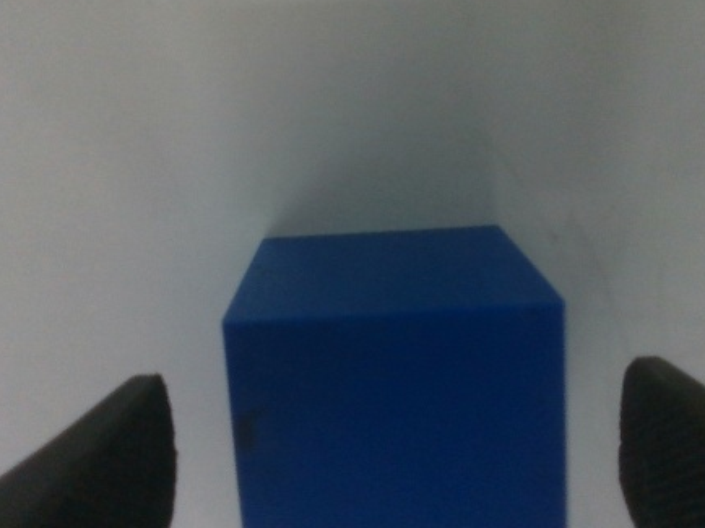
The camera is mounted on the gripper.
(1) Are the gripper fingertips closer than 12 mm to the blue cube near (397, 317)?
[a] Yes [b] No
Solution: [b]
